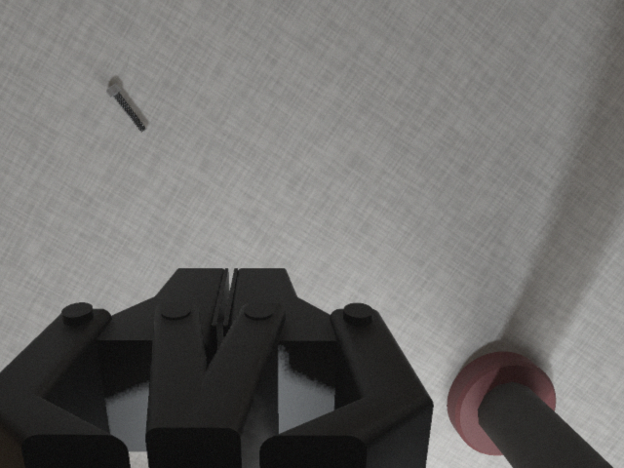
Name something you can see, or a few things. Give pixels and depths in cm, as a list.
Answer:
- bolt (125, 105): 37.1 cm

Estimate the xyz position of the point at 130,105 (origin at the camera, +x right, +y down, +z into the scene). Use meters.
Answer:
(-0.130, -0.092, 0.378)

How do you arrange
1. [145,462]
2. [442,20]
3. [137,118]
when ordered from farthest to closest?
1. [145,462]
2. [442,20]
3. [137,118]

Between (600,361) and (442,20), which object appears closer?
(442,20)

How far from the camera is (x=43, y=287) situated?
0.397m

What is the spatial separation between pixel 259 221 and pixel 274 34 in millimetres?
137

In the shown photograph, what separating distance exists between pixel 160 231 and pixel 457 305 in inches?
9.84

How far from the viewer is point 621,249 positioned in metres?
0.470

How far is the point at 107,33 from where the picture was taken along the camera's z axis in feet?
1.198

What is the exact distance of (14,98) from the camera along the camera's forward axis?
0.364 m

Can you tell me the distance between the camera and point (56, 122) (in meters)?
0.372

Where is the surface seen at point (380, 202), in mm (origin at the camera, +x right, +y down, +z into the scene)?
(53, -25, 426)

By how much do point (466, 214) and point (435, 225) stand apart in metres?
0.027

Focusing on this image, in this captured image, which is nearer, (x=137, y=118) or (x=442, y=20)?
(x=137, y=118)

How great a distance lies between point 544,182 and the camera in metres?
0.445

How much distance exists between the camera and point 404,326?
454 mm

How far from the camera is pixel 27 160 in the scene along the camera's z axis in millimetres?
375

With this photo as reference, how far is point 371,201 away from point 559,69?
17.4 centimetres
